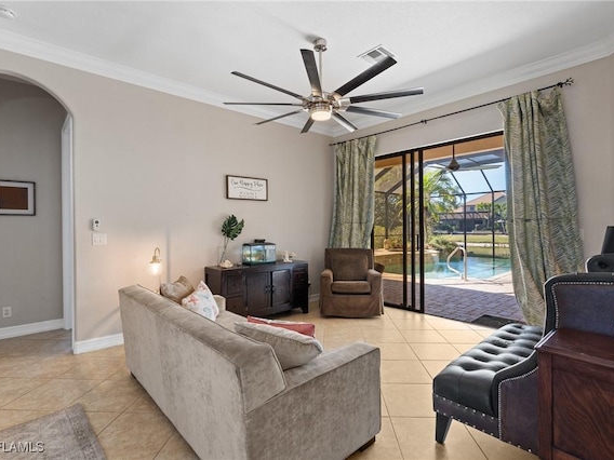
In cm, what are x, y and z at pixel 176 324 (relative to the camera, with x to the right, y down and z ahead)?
(-70, 51, 170)

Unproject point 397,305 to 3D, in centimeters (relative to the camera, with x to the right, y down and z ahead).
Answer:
(143, 118, 486)

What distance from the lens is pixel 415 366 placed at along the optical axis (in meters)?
2.84

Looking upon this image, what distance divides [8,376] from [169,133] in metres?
2.82

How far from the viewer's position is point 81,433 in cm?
198

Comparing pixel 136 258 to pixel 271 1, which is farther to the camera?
pixel 136 258

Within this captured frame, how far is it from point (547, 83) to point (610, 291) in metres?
3.11

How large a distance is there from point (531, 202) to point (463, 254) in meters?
1.44

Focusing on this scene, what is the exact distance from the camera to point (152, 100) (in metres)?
3.74

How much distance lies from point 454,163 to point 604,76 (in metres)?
1.76

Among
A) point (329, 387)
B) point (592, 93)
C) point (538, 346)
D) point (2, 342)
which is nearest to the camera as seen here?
point (538, 346)

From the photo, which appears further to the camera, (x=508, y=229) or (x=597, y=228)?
(x=508, y=229)

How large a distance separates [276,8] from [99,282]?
319 cm

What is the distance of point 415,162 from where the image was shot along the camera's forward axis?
4.60 meters

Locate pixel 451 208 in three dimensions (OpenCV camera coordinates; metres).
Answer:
(2.13, -0.31, 4.52)

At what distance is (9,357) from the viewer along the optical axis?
3153 millimetres

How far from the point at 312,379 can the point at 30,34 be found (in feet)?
12.5

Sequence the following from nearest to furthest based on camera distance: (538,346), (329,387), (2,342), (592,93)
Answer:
(538,346)
(329,387)
(592,93)
(2,342)

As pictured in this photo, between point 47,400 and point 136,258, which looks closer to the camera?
point 47,400

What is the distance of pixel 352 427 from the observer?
1650 millimetres

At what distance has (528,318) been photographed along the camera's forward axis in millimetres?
3327

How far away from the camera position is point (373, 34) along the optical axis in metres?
2.82

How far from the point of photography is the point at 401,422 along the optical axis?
6.70ft
